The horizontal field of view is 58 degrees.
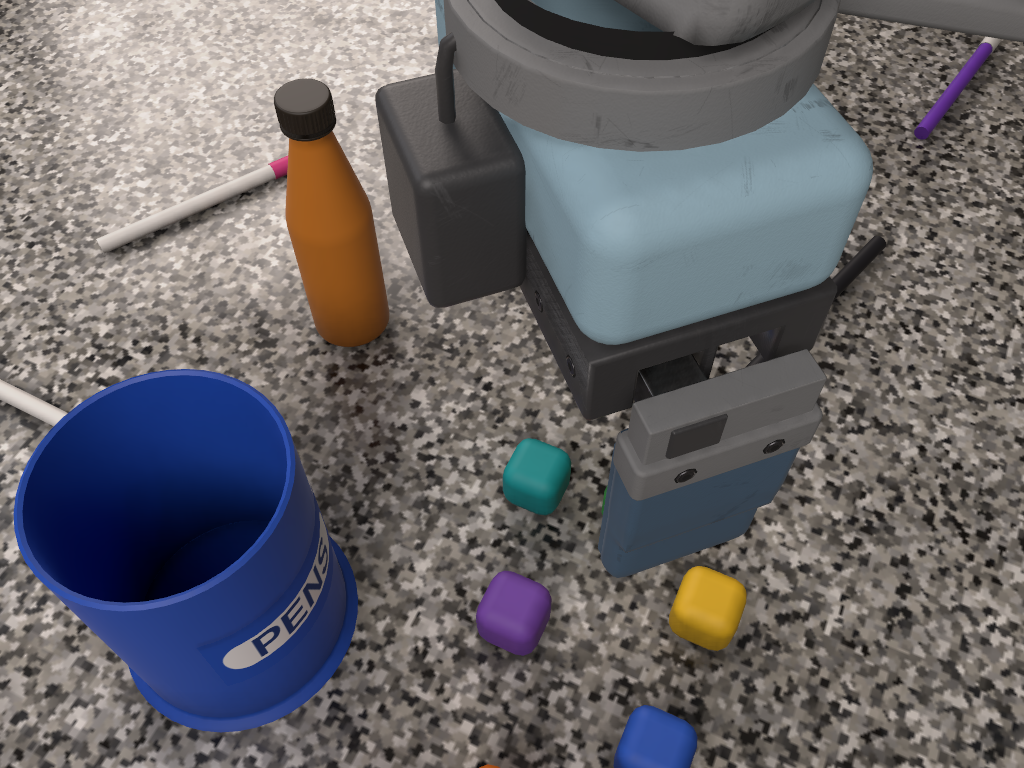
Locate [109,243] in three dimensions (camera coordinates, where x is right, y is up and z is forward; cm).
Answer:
(-24.9, 8.7, 57.4)

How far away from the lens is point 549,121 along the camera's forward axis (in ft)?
0.50

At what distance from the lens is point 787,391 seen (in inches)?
7.01

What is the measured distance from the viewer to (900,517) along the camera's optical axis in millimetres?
473

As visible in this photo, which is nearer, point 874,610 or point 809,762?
point 809,762

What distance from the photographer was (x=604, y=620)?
0.44 m

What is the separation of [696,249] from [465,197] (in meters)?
0.04

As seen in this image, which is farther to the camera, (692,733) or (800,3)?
(692,733)

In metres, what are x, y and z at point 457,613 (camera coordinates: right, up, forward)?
(-0.026, -0.110, 0.444)

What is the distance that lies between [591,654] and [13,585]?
0.28m

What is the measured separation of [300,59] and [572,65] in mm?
603

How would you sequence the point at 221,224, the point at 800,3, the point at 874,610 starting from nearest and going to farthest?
1. the point at 800,3
2. the point at 874,610
3. the point at 221,224

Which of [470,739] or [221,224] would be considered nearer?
[470,739]

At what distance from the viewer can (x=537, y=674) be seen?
1.402 feet

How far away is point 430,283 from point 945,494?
38.7cm

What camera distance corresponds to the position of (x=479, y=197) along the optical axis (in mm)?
171

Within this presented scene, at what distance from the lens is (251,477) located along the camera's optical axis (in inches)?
16.94

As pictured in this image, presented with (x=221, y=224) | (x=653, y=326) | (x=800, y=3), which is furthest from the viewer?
(x=221, y=224)

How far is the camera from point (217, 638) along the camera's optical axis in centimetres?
34.3

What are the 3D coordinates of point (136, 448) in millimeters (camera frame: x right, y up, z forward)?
(-158, -27, 391)

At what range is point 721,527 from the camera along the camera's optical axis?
8.90 inches

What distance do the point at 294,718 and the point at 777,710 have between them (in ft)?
0.71

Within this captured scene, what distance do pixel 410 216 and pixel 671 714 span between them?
28.5 cm
